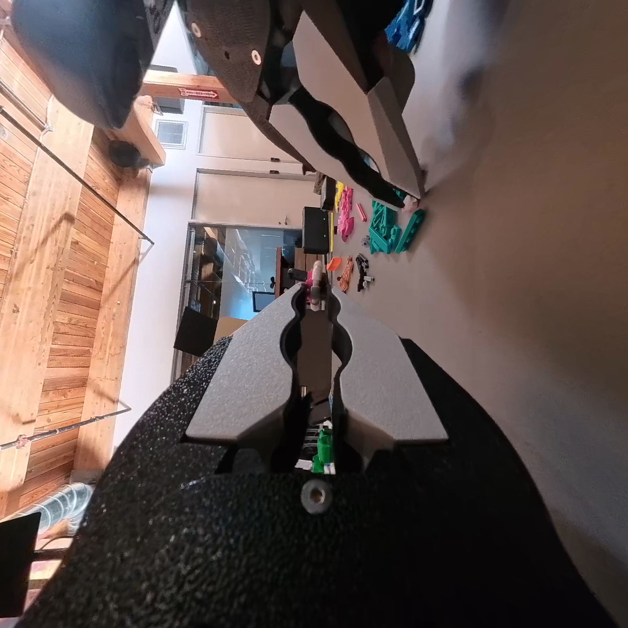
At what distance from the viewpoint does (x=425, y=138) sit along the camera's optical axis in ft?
0.538

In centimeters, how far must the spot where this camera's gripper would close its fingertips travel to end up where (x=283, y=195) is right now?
478.9

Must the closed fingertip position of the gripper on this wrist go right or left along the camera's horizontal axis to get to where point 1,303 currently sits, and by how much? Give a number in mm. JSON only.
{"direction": "left", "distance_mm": 2899}

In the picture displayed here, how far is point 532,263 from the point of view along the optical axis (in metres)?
0.087

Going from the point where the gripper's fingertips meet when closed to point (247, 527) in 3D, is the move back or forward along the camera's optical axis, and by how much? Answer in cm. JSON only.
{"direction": "back", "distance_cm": 10.7}

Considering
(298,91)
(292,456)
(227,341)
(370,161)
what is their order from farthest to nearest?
(370,161), (298,91), (292,456), (227,341)

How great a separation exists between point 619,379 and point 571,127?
71mm

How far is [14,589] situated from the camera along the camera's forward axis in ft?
1.658

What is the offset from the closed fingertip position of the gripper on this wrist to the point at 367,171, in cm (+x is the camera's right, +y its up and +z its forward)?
(3.4, 7.7, 1.8)

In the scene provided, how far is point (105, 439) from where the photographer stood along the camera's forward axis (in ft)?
11.174

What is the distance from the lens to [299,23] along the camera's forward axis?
0.380 feet

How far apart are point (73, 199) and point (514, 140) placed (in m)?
3.855

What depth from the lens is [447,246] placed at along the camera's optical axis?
0.444 ft

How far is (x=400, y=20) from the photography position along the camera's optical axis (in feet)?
0.622

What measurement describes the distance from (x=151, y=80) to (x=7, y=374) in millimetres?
3407

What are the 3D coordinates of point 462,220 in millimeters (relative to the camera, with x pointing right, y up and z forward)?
(70, 44, 125)

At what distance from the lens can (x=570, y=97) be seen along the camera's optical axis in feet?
0.254

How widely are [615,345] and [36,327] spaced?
3.578m

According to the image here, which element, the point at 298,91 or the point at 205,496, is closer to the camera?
the point at 205,496

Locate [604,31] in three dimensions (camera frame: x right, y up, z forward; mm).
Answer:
(76, 74, 69)

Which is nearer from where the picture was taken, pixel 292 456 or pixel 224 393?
pixel 224 393

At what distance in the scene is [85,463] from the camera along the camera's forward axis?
10.918 ft

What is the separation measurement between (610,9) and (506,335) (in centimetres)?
9.1

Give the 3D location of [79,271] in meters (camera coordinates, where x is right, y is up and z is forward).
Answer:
(-2.953, 0.529, 3.315)

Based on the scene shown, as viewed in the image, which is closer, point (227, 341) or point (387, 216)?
point (227, 341)

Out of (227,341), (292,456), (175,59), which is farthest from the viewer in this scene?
(175,59)

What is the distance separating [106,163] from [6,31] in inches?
55.14
